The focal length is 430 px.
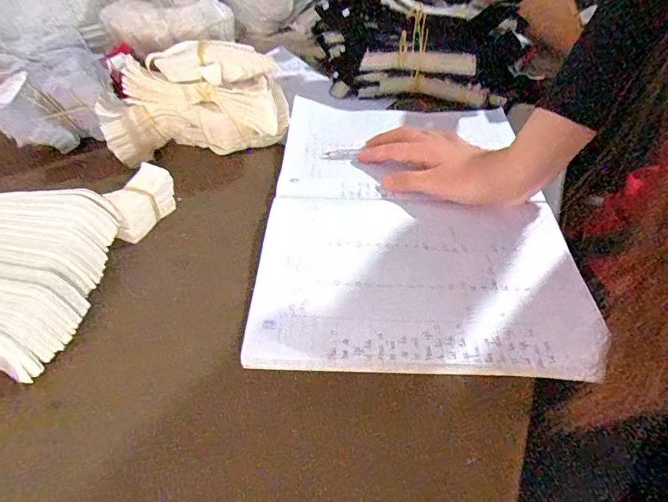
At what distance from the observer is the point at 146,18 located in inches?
22.63

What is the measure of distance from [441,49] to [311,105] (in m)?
0.167

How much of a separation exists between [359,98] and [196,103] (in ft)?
0.691

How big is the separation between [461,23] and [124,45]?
44.5 cm

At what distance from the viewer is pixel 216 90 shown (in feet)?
1.382

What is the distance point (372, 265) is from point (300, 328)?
79mm

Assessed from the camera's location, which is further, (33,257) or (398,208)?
(398,208)

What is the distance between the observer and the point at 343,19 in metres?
0.499

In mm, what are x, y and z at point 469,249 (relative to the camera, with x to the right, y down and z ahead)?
(112, -1, 354)

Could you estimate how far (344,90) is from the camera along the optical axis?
1.786 ft

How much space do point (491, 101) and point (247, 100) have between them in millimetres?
286

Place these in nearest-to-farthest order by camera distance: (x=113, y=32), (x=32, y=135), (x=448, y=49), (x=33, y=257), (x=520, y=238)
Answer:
(x=33, y=257)
(x=520, y=238)
(x=32, y=135)
(x=448, y=49)
(x=113, y=32)

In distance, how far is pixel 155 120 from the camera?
455mm

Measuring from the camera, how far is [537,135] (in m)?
0.354

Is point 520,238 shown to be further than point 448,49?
No

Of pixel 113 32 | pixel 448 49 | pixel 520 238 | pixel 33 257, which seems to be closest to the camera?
pixel 33 257

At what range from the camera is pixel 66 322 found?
0.299 m

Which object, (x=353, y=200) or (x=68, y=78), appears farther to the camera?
(x=68, y=78)

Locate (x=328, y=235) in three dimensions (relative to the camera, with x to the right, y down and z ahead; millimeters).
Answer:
(-4, -13, 363)

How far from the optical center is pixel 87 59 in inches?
20.09

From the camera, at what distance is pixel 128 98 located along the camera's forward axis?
0.431 meters

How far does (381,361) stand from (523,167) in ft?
0.674

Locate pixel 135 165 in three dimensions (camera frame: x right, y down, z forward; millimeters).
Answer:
(-212, -92, 456)
